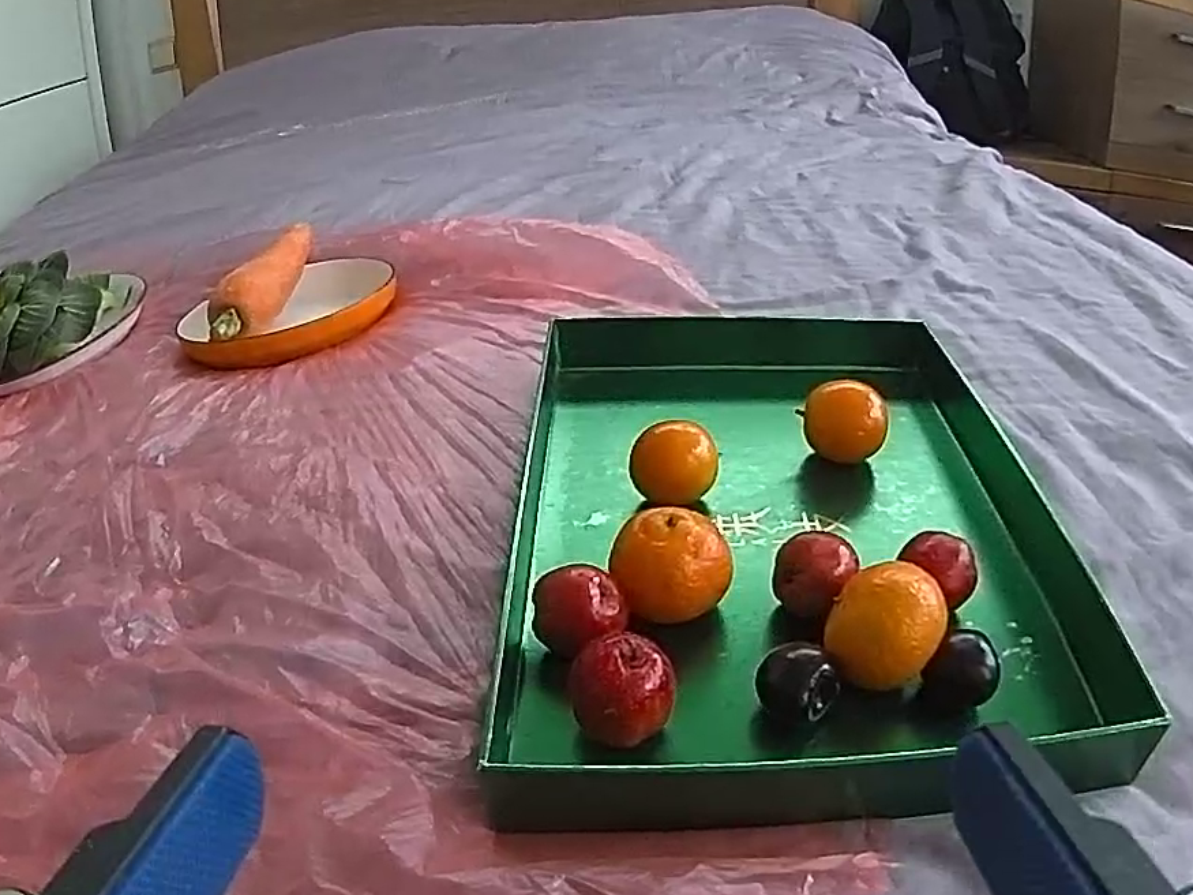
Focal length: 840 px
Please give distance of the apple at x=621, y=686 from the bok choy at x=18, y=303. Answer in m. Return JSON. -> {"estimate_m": 0.580}
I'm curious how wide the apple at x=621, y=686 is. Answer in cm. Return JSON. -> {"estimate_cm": 3.5}
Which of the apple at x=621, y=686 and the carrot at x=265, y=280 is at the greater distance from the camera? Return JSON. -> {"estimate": "carrot"}
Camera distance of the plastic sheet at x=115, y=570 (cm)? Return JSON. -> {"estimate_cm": 34.2}
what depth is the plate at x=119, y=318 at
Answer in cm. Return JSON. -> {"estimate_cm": 59.0}
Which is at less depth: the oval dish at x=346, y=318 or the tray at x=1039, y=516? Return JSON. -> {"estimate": "tray"}
